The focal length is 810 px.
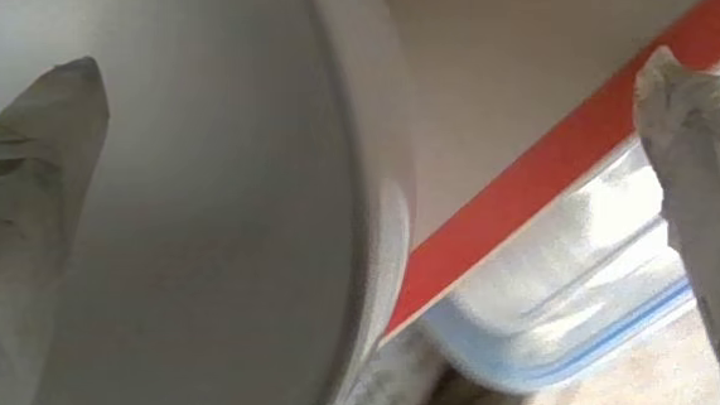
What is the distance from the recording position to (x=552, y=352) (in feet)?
1.225

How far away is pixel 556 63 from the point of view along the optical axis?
0.146 m

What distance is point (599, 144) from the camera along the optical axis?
0.145 metres

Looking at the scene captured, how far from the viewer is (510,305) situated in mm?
376

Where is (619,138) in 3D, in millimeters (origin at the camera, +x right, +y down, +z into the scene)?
(45, -11, 143)

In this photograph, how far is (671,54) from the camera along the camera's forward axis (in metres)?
0.135

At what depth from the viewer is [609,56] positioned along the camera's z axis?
0.465 feet

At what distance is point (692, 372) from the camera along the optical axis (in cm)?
66.1

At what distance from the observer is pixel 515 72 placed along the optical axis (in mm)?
149

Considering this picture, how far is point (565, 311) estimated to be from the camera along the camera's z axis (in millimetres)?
365
